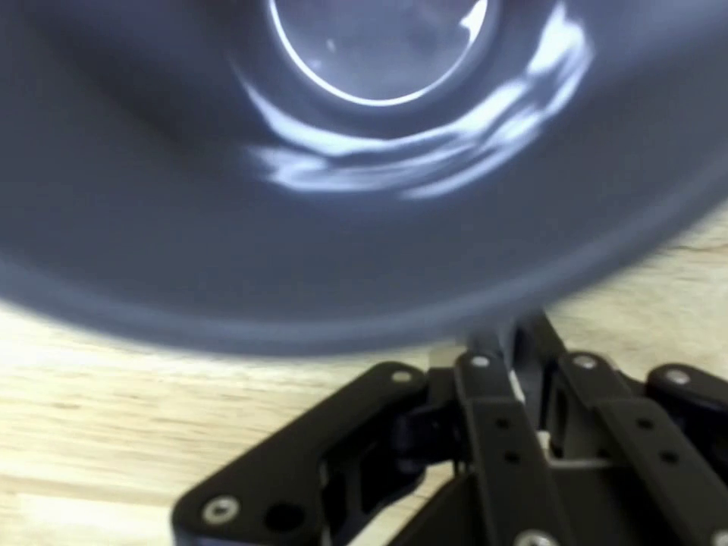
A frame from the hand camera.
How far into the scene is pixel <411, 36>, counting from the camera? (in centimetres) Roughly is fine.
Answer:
14 centimetres.
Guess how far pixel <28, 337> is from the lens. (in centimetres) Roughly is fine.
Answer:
19 centimetres.
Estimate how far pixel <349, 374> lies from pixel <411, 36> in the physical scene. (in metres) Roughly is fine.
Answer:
0.10 metres.
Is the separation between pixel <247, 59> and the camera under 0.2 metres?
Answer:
Yes.
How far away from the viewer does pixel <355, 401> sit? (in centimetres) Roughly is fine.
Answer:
11 centimetres.
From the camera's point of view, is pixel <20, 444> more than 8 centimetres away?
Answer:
Yes.
